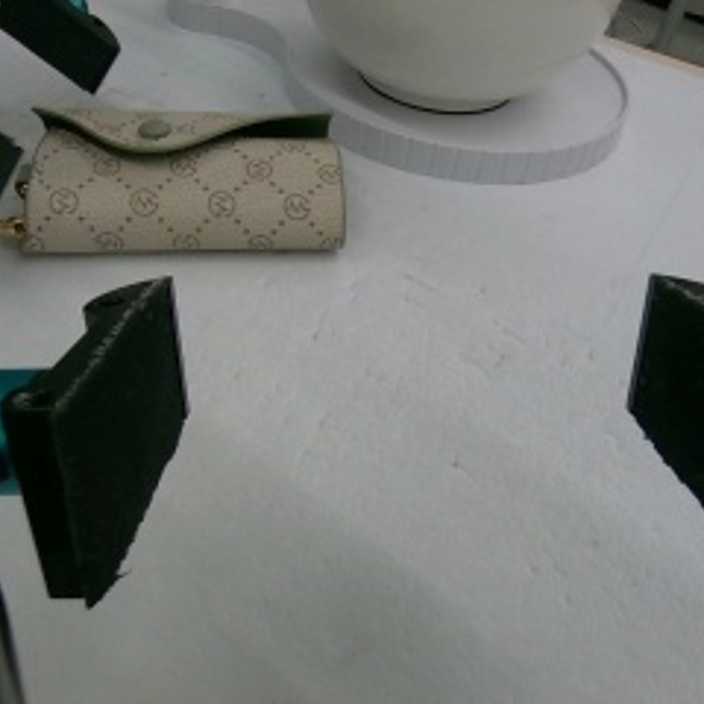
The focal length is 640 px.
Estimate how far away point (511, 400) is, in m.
0.185
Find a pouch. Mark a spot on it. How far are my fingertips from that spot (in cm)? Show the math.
Where the fingertips would meet: pixel (407, 388), depth ≈ 11.2 cm
Pouch: pixel (183, 189), depth ≈ 20.3 cm
Forward = object depth - fingertip depth = 20.3 - 11.2 = 9.1 cm
Right of the fingertips ≈ -6.4 cm
Down from the fingertips ≈ -5.8 cm
Total distance = √(forward² + right² + down²) = √(9.1² + (-6.4)² + (-5.8)²) = 12.5 cm
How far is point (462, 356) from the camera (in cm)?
19.6
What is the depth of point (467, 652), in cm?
13.6
